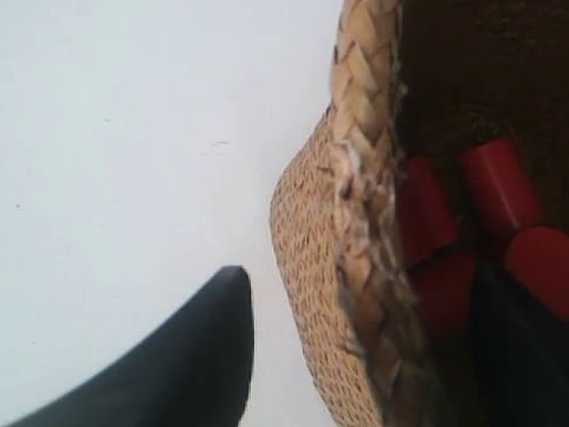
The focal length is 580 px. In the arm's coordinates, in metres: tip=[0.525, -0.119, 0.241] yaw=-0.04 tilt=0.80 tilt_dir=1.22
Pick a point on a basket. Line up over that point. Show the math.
Basket: pixel (561, 23)
Going straight down, the gripper lands at: (363, 306)
Offset right in the picture ≈ 0.121 m
Offset up in the picture ≈ 0.144 m
Picture right, in the arm's axes = (cos(yaw), sin(yaw)) = (cos(-0.04), sin(-0.04)) = (0.999, -0.040)
Picture up, in the arm's axes = (-sin(yaw), cos(yaw)) = (0.040, 0.999)
Move = offset right · picture right + offset up · picture up = 0.121 · (0.999, -0.040) + 0.144 · (0.040, 0.999) = (0.127, 0.139) m
New position = tip + move = (0.525, -0.119) + (0.127, 0.139) = (0.652, 0.020) m
Length of the move = √(0.127² + 0.139²) = 0.188 m
Lined up before the move (within 0.02 m)? 0.188 ≥ 0.02, so no
